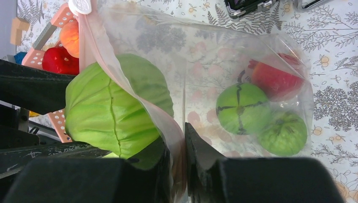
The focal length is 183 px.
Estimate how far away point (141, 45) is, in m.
0.355
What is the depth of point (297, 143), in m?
0.265
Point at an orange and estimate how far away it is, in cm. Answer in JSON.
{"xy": [69, 38], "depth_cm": 38.4}
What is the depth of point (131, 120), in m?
0.121
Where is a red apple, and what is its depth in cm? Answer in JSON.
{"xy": [276, 80], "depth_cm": 30.0}
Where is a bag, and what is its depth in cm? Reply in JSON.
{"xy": [236, 63], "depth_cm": 32.9}
